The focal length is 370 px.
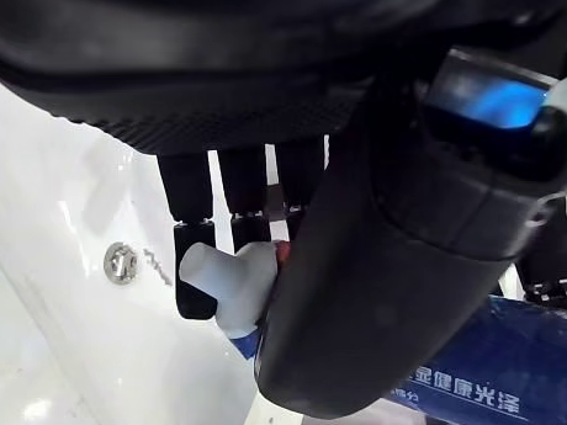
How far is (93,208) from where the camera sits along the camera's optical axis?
33.7 centimetres

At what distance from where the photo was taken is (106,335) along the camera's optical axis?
0.33 m

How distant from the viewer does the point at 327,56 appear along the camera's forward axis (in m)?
0.06

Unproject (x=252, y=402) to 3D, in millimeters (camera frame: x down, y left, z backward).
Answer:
(280, 46, -525)

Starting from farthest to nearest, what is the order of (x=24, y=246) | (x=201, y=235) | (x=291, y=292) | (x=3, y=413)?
(x=24, y=246) > (x=3, y=413) > (x=201, y=235) > (x=291, y=292)

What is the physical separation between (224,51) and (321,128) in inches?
1.32

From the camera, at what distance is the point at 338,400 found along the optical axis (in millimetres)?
84

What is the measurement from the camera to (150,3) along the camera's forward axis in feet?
0.16

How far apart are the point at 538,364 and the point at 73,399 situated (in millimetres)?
317

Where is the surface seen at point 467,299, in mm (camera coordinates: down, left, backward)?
(15, -30, -61)

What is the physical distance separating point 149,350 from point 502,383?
35.9 cm

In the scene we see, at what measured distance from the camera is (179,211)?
0.14 meters

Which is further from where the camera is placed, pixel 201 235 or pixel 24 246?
pixel 24 246

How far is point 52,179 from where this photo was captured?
297 millimetres

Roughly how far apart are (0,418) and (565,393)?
0.30 metres

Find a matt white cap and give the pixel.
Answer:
(229, 283)

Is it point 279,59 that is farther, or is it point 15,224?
point 15,224

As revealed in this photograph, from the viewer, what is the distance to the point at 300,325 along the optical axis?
7.6cm
